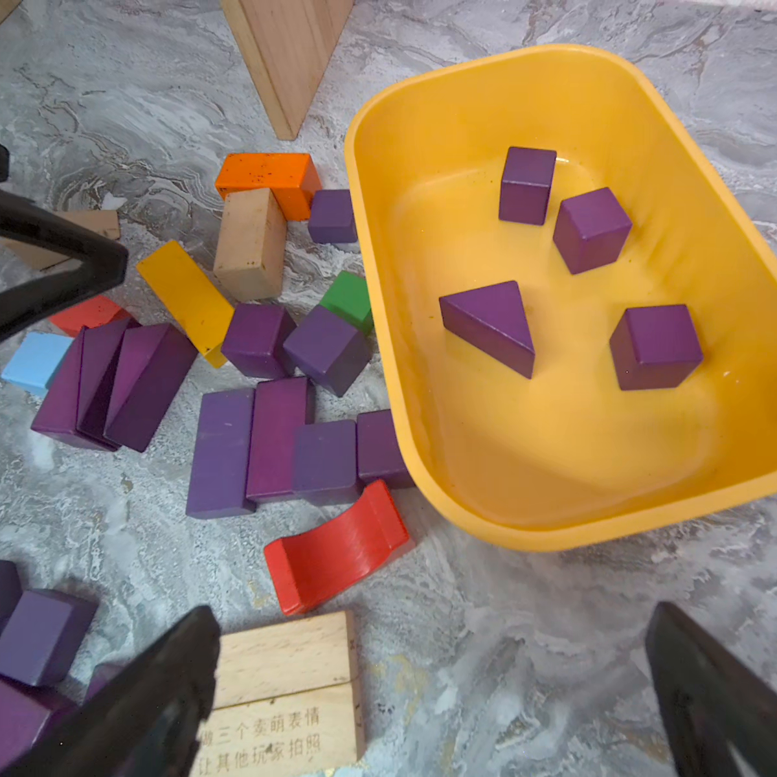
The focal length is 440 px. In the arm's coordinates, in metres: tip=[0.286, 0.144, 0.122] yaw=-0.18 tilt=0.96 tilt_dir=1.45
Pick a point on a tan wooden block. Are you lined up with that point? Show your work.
Tan wooden block: pixel (287, 705)
Where the gripper would land if it went straight down: (449, 632)
Offset right in the picture: about -0.065 m
Offset up in the picture: about -0.024 m
Picture right, in the arm's axes = (cos(yaw), sin(yaw)) = (cos(-0.18), sin(-0.18)) = (0.984, -0.179)
Picture up, in the arm's axes = (-sin(yaw), cos(yaw)) = (0.179, 0.984)
Move = offset right * picture right + offset up * picture up = -0.065 * (0.984, -0.179) + (-0.024) * (0.179, 0.984) = (-0.068, -0.012) m
New position = tip + move = (0.286, 0.144) + (-0.068, -0.012) = (0.218, 0.132) m
Length of the move = sqrt((-0.068)^2 + (-0.012)^2) = 0.069 m
Lined up (within 0.02 m)? 0.069 >= 0.02, so no
